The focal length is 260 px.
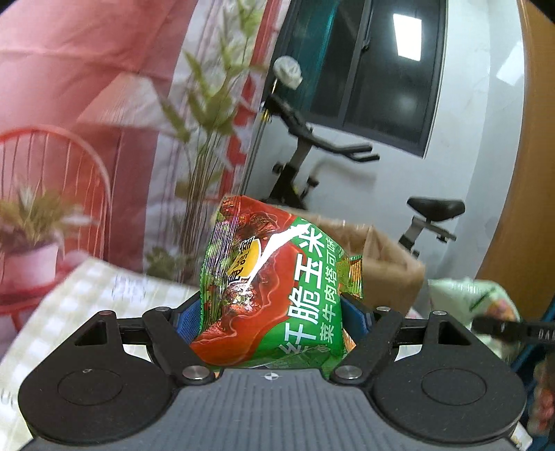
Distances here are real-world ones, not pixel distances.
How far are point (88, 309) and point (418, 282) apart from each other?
21.34 inches

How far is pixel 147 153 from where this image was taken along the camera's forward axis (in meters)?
0.555

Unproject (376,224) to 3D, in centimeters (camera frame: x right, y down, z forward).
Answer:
(52.1, -5.5, 122.6)

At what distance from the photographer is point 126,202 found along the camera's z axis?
560 millimetres

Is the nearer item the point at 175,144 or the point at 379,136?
the point at 175,144

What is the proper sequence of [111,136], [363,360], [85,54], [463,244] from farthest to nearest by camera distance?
[463,244] → [111,136] → [85,54] → [363,360]

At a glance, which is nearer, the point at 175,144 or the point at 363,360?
the point at 363,360

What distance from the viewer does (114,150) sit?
0.472 m

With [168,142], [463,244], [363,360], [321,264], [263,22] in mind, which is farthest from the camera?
[463,244]

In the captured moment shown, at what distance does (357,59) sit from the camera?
1.200 metres

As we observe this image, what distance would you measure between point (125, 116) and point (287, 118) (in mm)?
676

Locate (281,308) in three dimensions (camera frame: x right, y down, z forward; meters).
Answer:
(0.004, 0.030, 0.103)

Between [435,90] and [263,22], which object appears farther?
[435,90]

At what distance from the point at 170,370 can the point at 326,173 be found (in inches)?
52.69

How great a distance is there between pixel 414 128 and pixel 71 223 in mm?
1505

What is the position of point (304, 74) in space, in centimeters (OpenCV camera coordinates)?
(21.0, -104.7, 145.5)

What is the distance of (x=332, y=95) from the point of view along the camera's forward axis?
136.5 centimetres

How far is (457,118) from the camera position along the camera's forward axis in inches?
36.90

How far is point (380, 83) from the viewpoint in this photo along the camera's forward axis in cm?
119.9

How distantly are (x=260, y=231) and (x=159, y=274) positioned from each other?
72.0cm

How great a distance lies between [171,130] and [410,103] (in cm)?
124.6

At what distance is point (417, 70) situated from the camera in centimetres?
107.8

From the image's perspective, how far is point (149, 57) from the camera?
428mm
